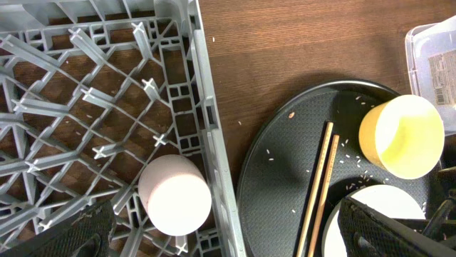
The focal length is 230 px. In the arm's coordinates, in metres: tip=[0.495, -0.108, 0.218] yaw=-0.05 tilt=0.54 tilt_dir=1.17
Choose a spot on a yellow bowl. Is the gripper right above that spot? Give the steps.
Yellow bowl: at (400, 135)
Where the gripper would land: (197, 166)
Gap right in the image ≈ 0.321 m
Gap up in the image ≈ 0.039 m
Image right, in the arm's axes = (cos(yaw), sin(yaw)) = (cos(-0.05), sin(-0.05)) = (0.999, -0.050)
Image up, in the arm's axes = (-sin(yaw), cos(yaw)) = (0.050, 0.999)
Move = gap right * image right + gap up * image up = 0.321 * (0.999, -0.050) + 0.039 * (0.050, 0.999) = (0.323, 0.023) m
Target = tip + move = (0.495, -0.108) + (0.323, 0.023) = (0.818, -0.085) m
Distance to move = sqrt(0.323^2 + 0.023^2) = 0.324 m
Lined up (within 0.02 m)? 0.324 >= 0.02, so no
